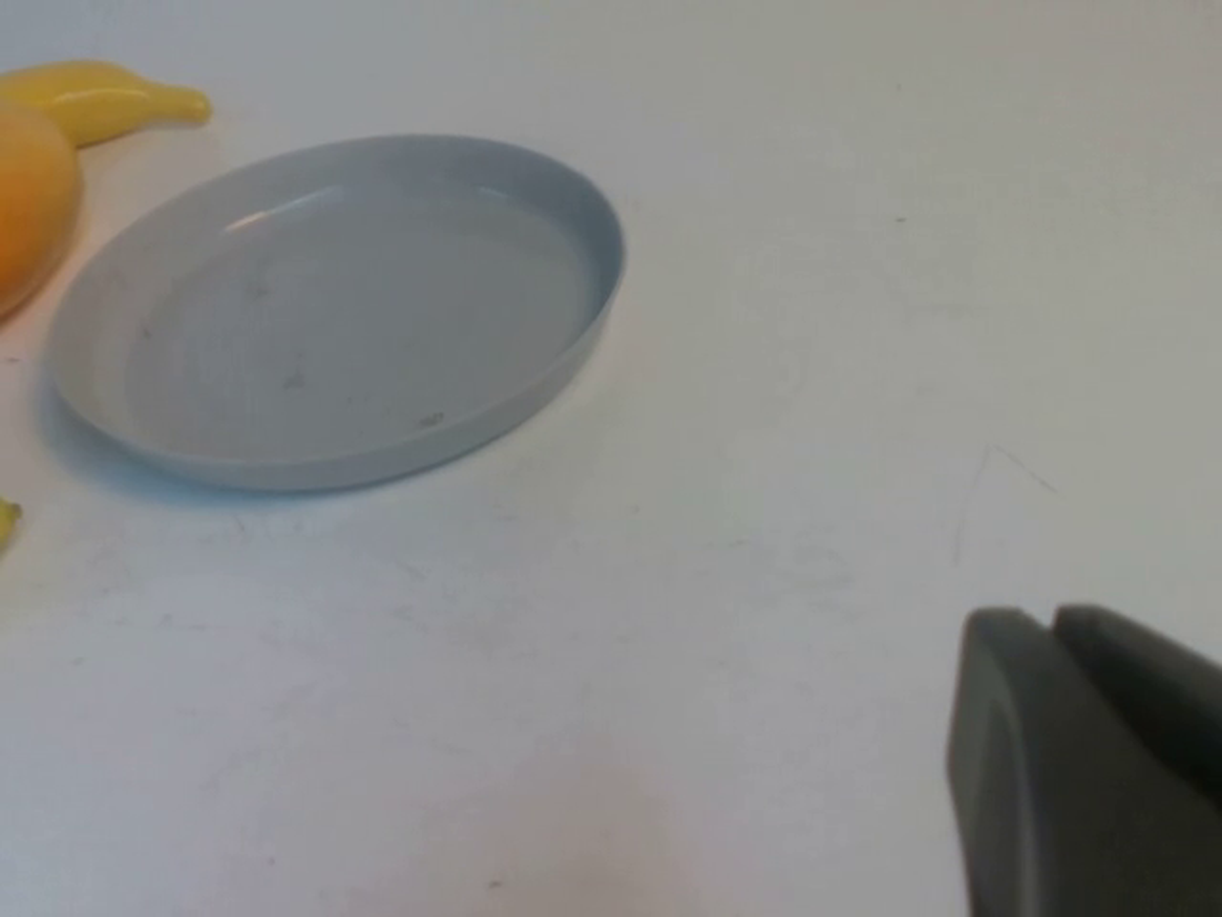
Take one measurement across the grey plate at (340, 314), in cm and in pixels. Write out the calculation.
True span ≈ 18.3 cm
Opposite edges: (53, 381), (621, 250)
Apparent span = √((621 − 53)² + (381 − 250)²) = 583 px
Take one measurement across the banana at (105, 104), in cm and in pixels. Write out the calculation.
True span ≈ 3.5 cm
Opposite edges: (105, 62), (105, 138)
Apparent span = 138 − 62 = 76 px
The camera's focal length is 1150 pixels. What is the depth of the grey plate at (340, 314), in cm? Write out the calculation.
Distance = focal length × true span / apparent span = 1150 × 18.3 / 583 = 36.1 cm
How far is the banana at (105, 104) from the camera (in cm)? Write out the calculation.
Distance = focal length × true span / apparent span = 1150 × 3.5 / 76 = 53.0 cm
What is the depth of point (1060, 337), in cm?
35.4
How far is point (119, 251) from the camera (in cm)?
40.6
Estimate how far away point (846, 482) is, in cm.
31.7
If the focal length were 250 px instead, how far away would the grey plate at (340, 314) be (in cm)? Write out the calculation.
Distance = focal length × true span / apparent span = 250 × 18.3 / 583 = 7.8 cm
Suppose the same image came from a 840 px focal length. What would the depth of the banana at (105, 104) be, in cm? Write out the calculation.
Distance = focal length × true span / apparent span = 840 × 3.5 / 76 = 38.7 cm
